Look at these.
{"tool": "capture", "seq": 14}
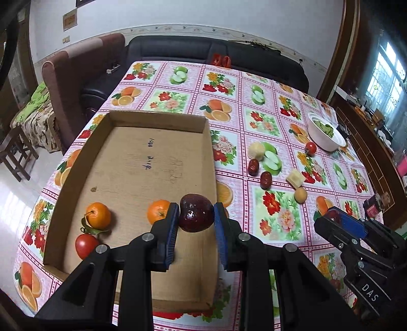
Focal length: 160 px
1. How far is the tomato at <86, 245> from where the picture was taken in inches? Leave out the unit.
5
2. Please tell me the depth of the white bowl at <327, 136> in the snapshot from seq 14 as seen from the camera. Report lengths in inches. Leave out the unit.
11
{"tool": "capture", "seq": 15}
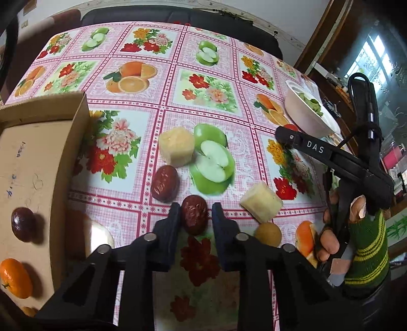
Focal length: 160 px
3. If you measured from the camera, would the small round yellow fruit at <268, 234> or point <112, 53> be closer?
small round yellow fruit at <268, 234>
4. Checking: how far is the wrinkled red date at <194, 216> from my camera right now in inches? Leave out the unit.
4
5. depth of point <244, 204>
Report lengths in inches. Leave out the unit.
5
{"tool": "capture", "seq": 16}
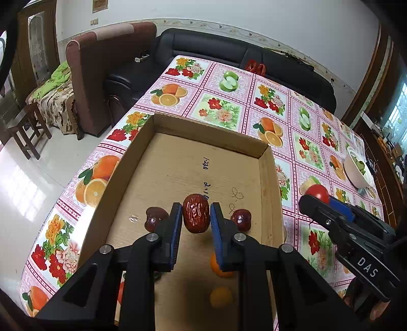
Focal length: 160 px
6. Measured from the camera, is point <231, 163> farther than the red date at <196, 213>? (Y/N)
Y.
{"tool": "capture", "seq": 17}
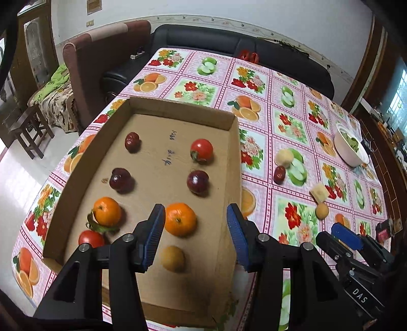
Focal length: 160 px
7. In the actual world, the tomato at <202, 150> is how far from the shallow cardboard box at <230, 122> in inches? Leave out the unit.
4
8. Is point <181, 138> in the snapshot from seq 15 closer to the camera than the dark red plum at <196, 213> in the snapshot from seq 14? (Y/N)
N.
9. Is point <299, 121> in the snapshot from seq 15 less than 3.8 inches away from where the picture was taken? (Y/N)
N.
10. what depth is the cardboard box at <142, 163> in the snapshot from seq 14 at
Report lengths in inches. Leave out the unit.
10
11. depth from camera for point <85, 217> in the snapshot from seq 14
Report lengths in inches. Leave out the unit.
6
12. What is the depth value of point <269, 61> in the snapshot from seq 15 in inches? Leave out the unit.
13
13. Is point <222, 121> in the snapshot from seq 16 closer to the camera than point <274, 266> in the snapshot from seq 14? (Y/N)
N.
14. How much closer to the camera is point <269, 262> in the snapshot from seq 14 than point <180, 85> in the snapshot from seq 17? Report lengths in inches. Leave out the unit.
11
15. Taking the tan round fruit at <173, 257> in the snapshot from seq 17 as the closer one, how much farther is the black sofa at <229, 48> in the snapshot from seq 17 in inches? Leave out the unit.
36
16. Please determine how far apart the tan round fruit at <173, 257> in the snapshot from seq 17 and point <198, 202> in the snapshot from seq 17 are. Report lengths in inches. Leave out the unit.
3
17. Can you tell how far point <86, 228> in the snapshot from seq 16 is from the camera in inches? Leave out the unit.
6
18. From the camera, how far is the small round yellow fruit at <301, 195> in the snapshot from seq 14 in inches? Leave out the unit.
9
